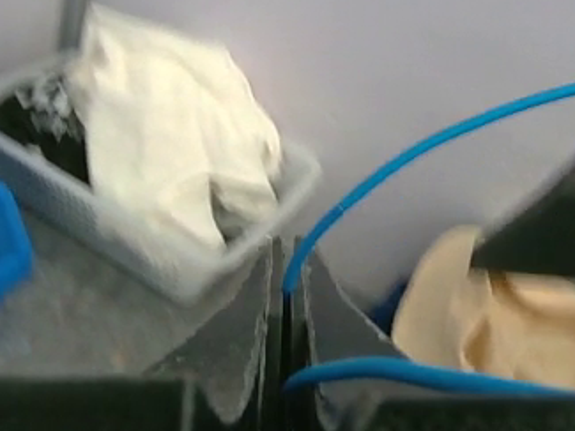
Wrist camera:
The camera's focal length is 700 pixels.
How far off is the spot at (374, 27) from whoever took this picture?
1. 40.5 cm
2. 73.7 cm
2. 73.7 cm
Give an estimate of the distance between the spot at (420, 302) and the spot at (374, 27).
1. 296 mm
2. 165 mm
1. 296 mm
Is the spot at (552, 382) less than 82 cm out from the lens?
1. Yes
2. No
1. Yes
